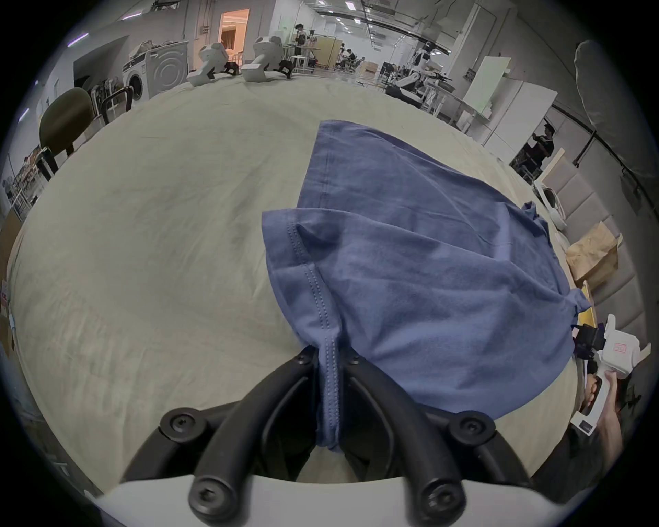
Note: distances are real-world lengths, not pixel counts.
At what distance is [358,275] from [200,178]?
6.09 inches

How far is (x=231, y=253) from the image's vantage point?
0.352ft

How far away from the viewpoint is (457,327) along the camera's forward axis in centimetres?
13.3

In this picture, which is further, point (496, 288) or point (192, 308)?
point (496, 288)

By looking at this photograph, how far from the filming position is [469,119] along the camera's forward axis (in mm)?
2456

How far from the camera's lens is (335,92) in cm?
38.7

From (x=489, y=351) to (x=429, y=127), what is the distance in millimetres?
550

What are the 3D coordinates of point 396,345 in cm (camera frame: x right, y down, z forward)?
(4.6, 5.5, 12.1)

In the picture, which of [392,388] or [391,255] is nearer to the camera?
[392,388]

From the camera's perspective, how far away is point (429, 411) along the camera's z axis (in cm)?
6.2

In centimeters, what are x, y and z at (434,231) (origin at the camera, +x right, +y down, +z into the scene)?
(11.1, -3.6, 18.7)

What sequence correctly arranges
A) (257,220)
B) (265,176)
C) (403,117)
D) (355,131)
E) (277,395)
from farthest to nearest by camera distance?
(403,117)
(355,131)
(265,176)
(257,220)
(277,395)

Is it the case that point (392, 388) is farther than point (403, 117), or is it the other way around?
point (403, 117)

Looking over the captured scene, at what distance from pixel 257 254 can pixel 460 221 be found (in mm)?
234

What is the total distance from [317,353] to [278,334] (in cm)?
3.1

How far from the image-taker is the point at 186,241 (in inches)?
4.12

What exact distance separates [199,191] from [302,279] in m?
0.109

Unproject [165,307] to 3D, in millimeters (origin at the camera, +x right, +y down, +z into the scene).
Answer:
(-92, 24, 82)

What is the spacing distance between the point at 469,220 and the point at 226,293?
28.4cm

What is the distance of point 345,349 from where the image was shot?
0.113 metres

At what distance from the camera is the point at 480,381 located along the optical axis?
0.112m

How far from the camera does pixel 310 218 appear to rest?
0.485 ft

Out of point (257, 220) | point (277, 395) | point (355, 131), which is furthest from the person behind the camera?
point (355, 131)
